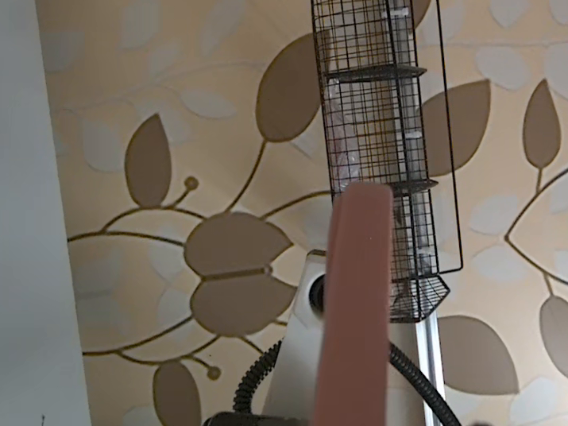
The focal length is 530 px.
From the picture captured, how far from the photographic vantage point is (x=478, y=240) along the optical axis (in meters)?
0.679

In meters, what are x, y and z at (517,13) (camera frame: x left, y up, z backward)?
(-0.307, 0.246, -0.634)

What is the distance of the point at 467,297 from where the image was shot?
691 mm

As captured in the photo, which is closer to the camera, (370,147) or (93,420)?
(370,147)

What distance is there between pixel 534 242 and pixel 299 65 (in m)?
0.381

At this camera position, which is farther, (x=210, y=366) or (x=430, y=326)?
(x=210, y=366)

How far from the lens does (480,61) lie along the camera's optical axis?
647mm

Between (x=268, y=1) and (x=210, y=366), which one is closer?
(x=268, y=1)

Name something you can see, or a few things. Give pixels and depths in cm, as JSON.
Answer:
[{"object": "phone case", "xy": [345, 377], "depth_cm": 7.7}]

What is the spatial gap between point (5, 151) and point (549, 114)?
61.9cm

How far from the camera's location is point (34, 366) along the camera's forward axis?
59.2cm

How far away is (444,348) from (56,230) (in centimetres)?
48.4

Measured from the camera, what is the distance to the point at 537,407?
701 mm

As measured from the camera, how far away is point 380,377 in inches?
3.00

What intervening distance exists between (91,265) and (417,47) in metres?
0.485

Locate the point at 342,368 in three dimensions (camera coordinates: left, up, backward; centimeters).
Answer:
(-0.9, -2.0, -7.8)

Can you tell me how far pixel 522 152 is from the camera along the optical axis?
0.658 meters

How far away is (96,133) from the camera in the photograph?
0.715 metres
